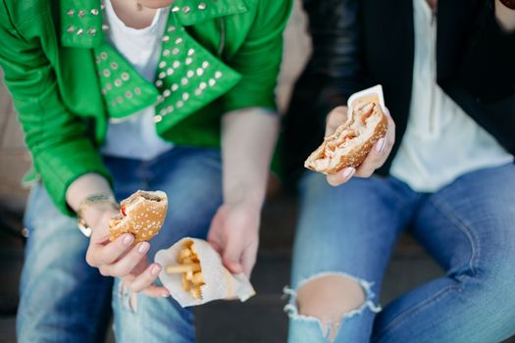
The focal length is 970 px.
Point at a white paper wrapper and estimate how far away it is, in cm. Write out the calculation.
Pixel: (209, 274)
Opposite edges: (155, 258), (253, 294)
Span in pixels = √((253 - 155)² + (294 - 258)²) = 104 px
Actual span ≈ 13.9 cm
Distance = focal length · actual span / span in pixels = 970 · 13.9 / 104 = 129.6 cm
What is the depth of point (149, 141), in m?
1.469
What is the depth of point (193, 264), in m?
1.295
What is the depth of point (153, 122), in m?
1.436
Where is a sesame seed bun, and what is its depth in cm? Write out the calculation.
Pixel: (350, 140)
Opposite edges: (315, 171), (382, 112)
Span in pixels = √((382 - 315)² + (171 - 112)²) = 89 px
Actual span ≈ 11.1 cm
Distance = focal length · actual span / span in pixels = 970 · 11.1 / 89 = 121.0 cm
